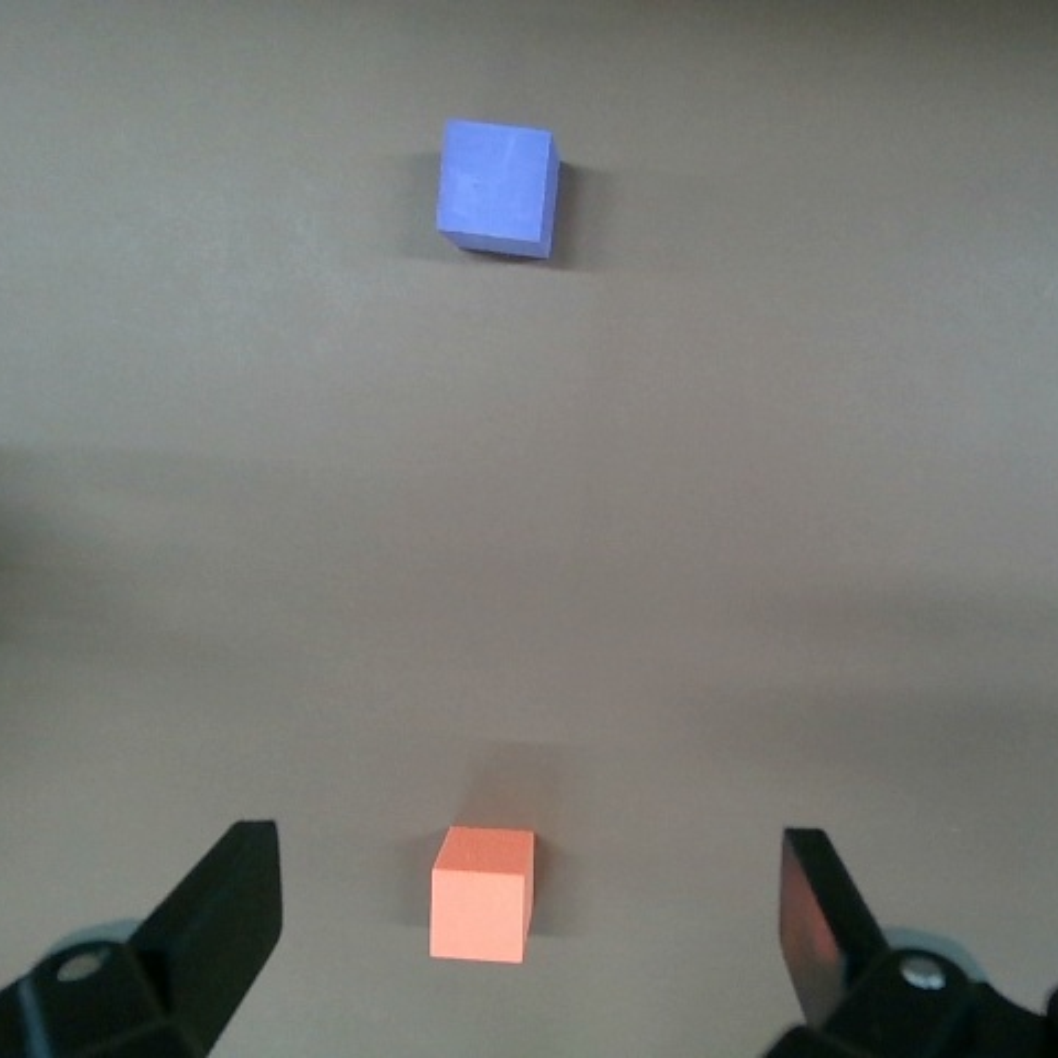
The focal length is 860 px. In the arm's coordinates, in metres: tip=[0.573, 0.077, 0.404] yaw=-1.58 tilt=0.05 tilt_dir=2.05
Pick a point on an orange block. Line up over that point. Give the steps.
Orange block: at (479, 893)
Where the gripper would land: (597, 538)
Gap right in the image ~ -0.077 m
Gap up in the image ~ -0.224 m
Image right, in the arm's axes = (cos(yaw), sin(yaw)) = (cos(-1.58), sin(-1.58)) = (-0.009, -1.000)
Image up, in the arm's axes = (-sin(yaw), cos(yaw)) = (1.000, -0.009)
Move = gap right * image right + gap up * image up = -0.077 * (-0.009, -1.000) + (-0.224) * (1.000, -0.009) = (-0.223, 0.079) m
Goal = tip + move = (0.573, 0.077) + (-0.223, 0.079) = (0.350, 0.156) m
Length of the move = sqrt((-0.223)**2 + 0.079**2) = 0.237 m
Lined up before moving (within 0.02 m)? 0.237 >= 0.02, so no
